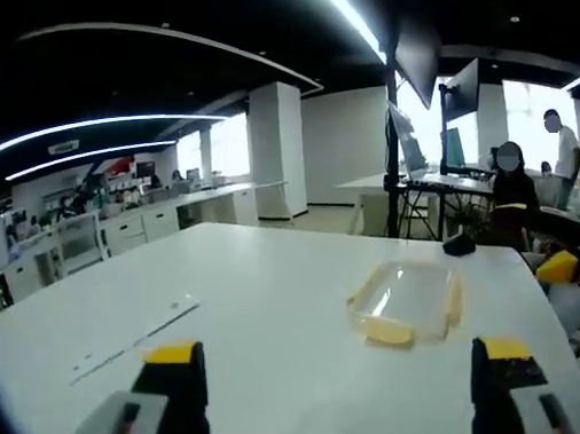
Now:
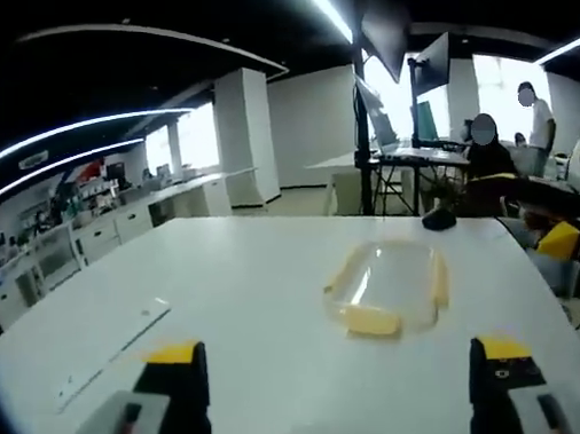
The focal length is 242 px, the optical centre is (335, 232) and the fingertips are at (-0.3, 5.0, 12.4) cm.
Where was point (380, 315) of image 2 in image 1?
[396, 326]
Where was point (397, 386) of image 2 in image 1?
[405, 388]
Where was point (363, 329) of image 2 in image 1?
[380, 337]
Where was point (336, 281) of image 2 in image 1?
[358, 294]
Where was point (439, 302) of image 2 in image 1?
[451, 319]
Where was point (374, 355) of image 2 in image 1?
[388, 361]
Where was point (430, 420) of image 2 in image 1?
[432, 420]
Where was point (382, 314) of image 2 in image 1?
[397, 325]
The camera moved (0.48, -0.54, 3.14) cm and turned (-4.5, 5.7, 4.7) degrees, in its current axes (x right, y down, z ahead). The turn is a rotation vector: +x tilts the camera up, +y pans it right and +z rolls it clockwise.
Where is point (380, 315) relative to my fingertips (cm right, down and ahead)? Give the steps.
Same point in image 1: (396, 326)
Lens distortion: too large to triangulate
Depth: about 25.3 cm
Right of the camera: about 5.1 cm
Down from the camera: about 9.2 cm
From the fingertips = (right, down, depth) - fingertips = (5.1, 9.2, 25.3) - (-0.3, 5.0, 12.4) = (5.4, 4.2, 12.9) cm
Would the fingertips close on that exact spot? no
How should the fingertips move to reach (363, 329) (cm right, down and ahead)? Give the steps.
Same point in image 1: (380, 337)
Lens distortion: too large to triangulate
Depth: about 24.7 cm
Right of the camera: about 3.1 cm
Down from the camera: about 10.6 cm
From the fingertips = (right, down, depth) - fingertips = (3.1, 10.6, 24.7) - (-0.3, 5.0, 12.4) = (3.4, 5.6, 12.3) cm
Would the fingertips close on that exact spot? no
